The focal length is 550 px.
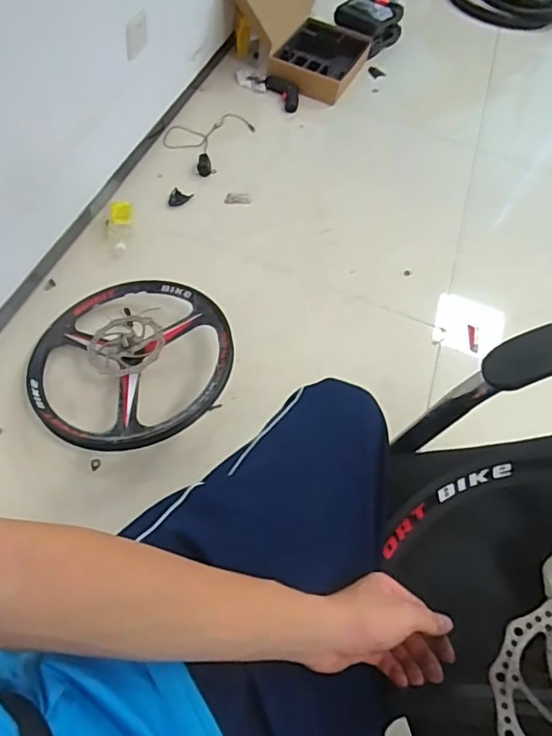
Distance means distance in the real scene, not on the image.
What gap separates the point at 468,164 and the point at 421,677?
1.561 meters

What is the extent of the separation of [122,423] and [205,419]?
180 millimetres

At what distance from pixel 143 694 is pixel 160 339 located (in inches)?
30.35

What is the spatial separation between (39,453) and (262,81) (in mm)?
1422

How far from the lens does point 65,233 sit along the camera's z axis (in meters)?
1.307

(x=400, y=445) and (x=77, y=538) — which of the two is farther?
(x=400, y=445)

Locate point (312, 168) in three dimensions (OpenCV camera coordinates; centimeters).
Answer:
(10.9, -61.1, 164.7)

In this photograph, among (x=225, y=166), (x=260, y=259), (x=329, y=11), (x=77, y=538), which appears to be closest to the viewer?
(x=77, y=538)

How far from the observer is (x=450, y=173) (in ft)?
5.332

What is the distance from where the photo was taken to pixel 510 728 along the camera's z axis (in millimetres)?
446

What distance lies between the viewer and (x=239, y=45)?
1931 millimetres

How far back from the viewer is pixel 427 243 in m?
1.484

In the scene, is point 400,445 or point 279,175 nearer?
point 400,445

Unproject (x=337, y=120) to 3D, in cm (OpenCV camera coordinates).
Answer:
(20.3, -82.4, 178.4)

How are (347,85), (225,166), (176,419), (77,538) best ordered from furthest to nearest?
1. (347,85)
2. (225,166)
3. (176,419)
4. (77,538)

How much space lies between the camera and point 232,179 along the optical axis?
5.105ft

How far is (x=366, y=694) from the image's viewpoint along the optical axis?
493mm

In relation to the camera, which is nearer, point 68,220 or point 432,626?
point 432,626

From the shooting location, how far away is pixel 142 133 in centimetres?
153.7

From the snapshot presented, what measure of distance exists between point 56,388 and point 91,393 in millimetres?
71

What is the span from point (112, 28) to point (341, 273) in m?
0.807

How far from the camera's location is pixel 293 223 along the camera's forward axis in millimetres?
1486

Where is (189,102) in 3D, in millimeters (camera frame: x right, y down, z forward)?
(-280, -856, 1696)
